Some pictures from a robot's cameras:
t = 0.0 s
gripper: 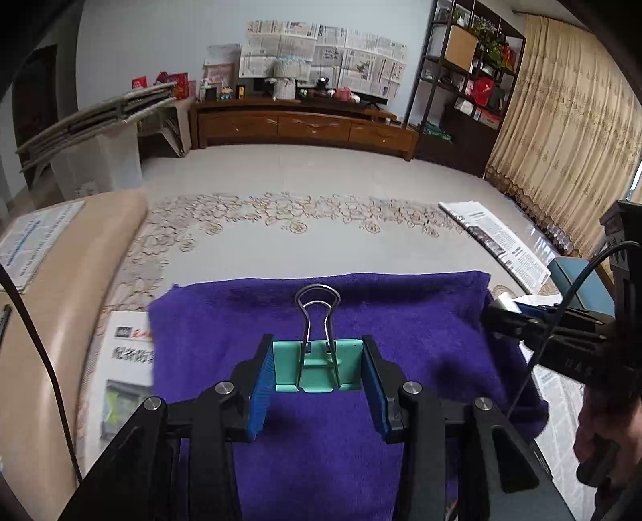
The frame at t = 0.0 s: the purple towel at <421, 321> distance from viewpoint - 10 inches
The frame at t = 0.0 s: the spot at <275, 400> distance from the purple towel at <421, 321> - 7 inches
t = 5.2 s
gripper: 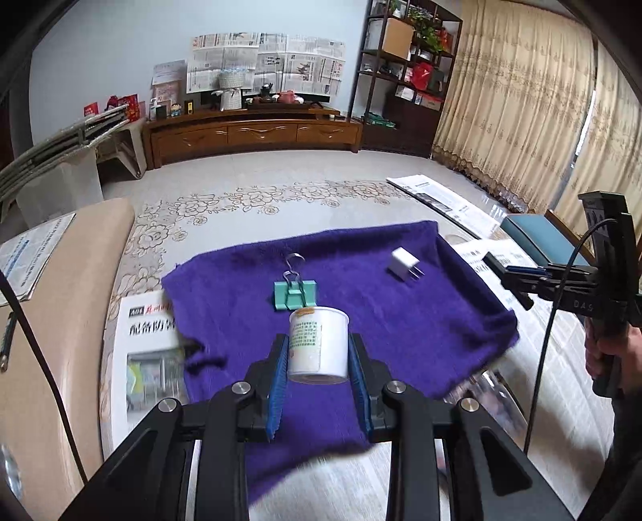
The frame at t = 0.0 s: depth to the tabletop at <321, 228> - 13 inches
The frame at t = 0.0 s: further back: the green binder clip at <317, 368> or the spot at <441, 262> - the spot at <441, 262>
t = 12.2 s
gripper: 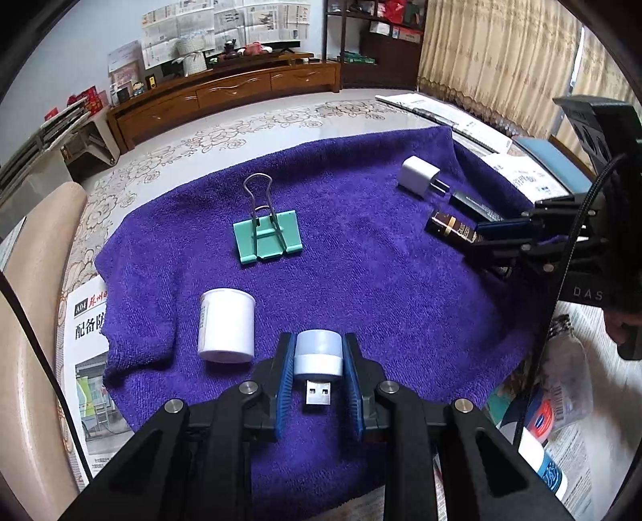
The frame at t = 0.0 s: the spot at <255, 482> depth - 5 inches
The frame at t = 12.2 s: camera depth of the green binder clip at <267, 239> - 6 inches
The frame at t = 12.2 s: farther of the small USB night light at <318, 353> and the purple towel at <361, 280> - the purple towel
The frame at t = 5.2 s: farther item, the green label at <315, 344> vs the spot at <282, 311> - the spot at <282, 311>
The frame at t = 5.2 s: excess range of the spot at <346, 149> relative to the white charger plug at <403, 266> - 69 inches
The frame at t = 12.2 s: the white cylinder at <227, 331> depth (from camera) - 4 inches
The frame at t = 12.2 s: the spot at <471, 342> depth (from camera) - 5 inches
